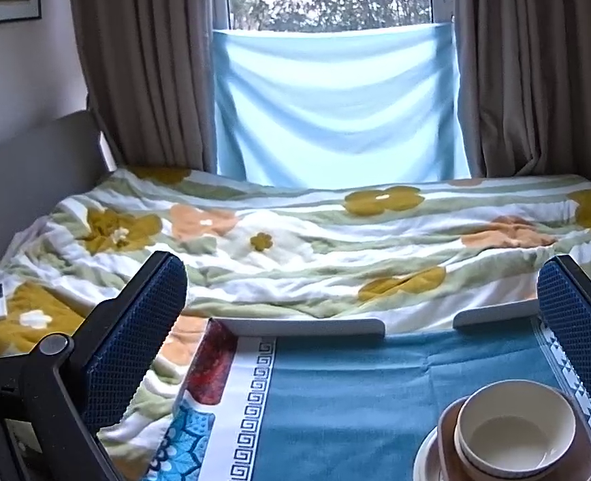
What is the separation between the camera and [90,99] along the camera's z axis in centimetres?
153.7

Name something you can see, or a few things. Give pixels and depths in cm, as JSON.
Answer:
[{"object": "flowered duvet", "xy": [337, 237], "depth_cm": 126.5}, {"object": "raised rail", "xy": [306, 326], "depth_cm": 64.8}, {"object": "cream bowl", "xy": [517, 435], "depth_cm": 36.9}, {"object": "blue cloth", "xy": [337, 456], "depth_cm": 46.2}]

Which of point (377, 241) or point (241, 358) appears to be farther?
point (377, 241)

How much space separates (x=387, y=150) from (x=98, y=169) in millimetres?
1230

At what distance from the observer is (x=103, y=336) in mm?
89

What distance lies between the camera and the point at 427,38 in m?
1.479

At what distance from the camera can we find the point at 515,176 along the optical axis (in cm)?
151.3

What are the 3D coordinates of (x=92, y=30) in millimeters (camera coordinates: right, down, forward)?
(-871, -780, 1421)

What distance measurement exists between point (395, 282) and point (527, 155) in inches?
34.75

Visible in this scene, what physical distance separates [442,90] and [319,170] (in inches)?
24.51

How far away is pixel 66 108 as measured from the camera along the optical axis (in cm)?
151.9

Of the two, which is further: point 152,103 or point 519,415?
point 152,103

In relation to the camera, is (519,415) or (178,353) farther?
(178,353)

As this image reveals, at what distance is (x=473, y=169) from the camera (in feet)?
5.397

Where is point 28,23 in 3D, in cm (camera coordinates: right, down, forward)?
(-105.2, -70.7, 119.2)

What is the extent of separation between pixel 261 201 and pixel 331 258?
0.474 metres

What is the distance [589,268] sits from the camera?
2.870 feet

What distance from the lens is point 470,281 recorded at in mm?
923
